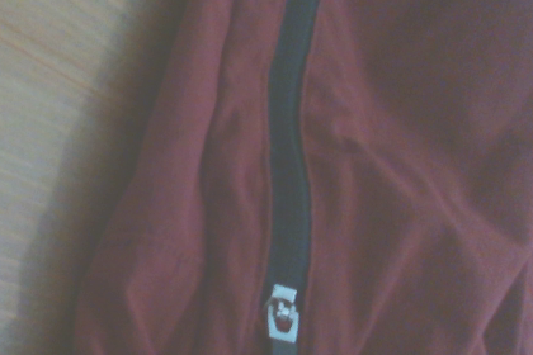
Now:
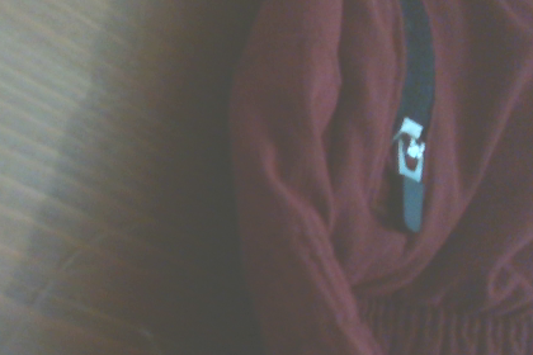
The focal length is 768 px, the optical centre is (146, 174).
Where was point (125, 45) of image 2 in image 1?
[27, 290]
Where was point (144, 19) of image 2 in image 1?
[45, 261]
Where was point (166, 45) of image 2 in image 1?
[68, 278]
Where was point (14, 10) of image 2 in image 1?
out of view
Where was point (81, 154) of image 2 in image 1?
out of view
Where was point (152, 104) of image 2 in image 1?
[56, 337]
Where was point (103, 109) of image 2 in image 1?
out of view
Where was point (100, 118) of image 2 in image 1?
out of view
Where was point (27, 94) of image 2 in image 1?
out of view
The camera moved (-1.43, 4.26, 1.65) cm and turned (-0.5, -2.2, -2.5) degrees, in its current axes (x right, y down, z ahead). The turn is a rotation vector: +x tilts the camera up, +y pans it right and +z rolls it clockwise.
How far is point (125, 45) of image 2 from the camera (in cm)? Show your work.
Match in image 1: (27, 290)
Lens distortion: small
Corrected for the turn = (27, 290) rotated by (0.5, 2.2, 2.5) degrees = (52, 278)
Disparity in y = 278 - 45 = 233 px
Pixels from centre = 278 - 174 = 104 px
Depth = (focal length · move down - pixels from centre · move ahead) / disparity = (768 · 4.26 - 104 · 1.65) / 233 = (3271.68 - 171.6) / 233 = 3100.08 / 233 = 13.3 cm
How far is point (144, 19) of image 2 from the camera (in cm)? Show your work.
Match in image 1: (45, 261)
Lens distortion: small
Corrected for the turn = (45, 261) rotated by (0.5, 2.2, 2.5) degrees = (71, 250)
Disparity in y = 250 - 19 = 231 px
Pixels from centre = 250 - 174 = 76 px
Depth = (focal length · move down - pixels from centre · move ahead) / disparity = (768 · 4.26 - 76 · 1.65) / 231 = (3271.68 - 125.4) / 231 = 3146.28 / 231 = 13.6 cm
